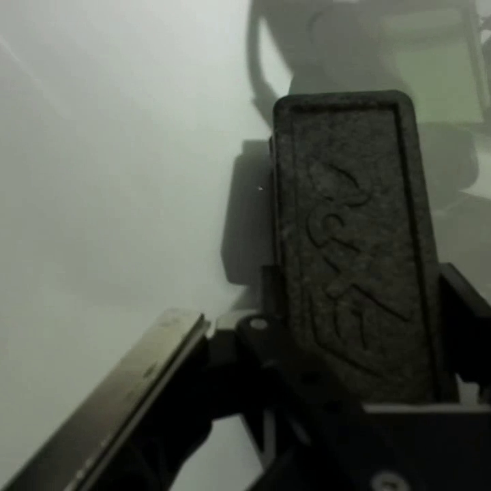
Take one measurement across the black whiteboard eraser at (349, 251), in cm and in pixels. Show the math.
True size ≈ 4.9 cm
Edges: (276, 262), (433, 239)
Apparent size = √((433 − 276)² + (262 − 239)²) = 159 px
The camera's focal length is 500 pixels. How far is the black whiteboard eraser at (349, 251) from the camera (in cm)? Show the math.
Distance from the camera = focal length × true size ÷ apparent size = 500 × 4.9 ÷ 159 = 15.4 cm
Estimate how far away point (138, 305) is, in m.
0.202
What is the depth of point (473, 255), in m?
0.202
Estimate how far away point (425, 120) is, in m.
0.215
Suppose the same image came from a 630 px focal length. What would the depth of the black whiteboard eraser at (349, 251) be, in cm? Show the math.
Distance from the camera = focal length × true size ÷ apparent size = 630 × 4.9 ÷ 159 = 19.4 cm
